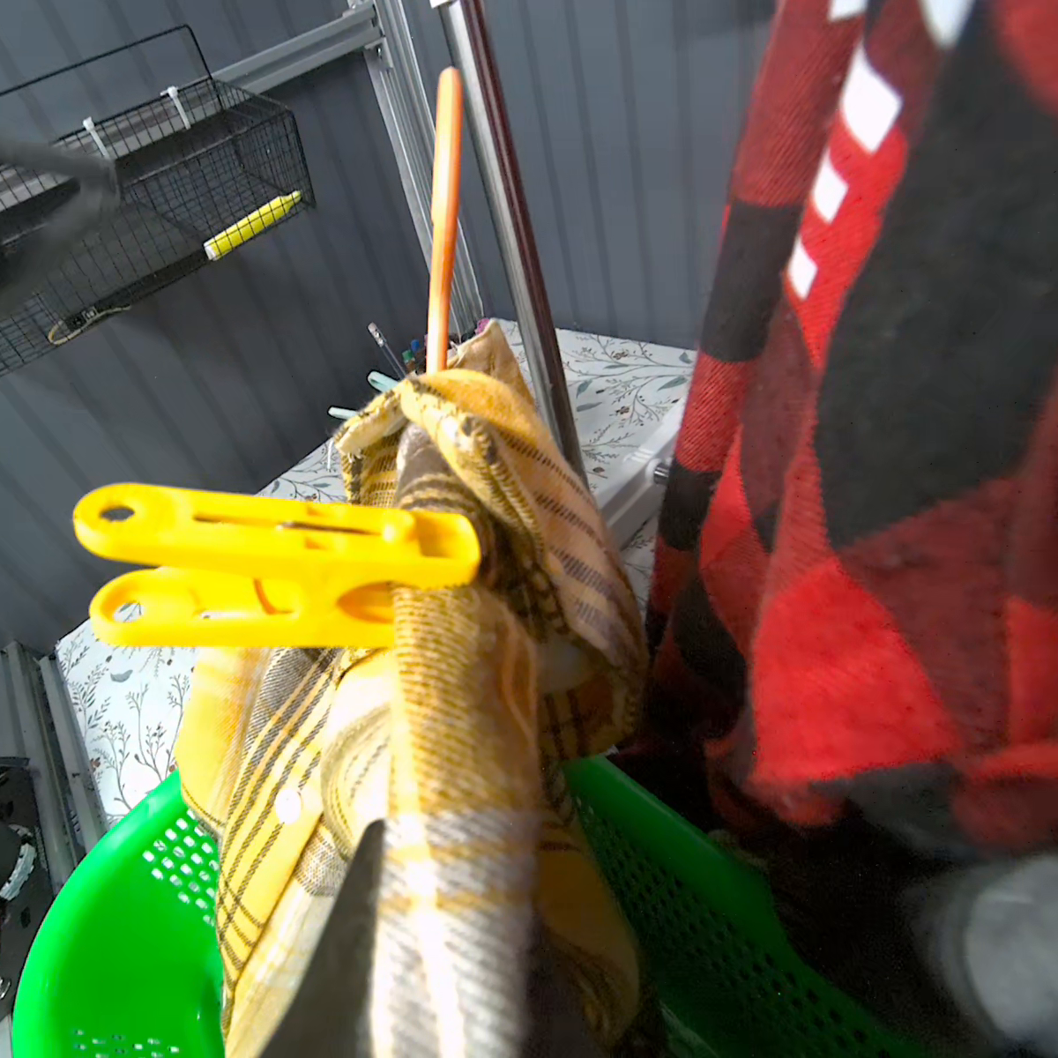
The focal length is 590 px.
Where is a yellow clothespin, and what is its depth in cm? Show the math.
Position in the image: (271, 570)
Opposite edges: (152, 565), (477, 566)
Apparent size = √((477 − 152)² + (566 − 565)²) = 325 px
Actual size ≈ 4.3 cm
Depth = focal length × actual size / apparent size = 590 × 4.3 / 325 = 7.8 cm
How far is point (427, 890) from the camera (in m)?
0.06
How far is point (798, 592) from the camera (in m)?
0.09
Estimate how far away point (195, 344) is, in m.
0.72
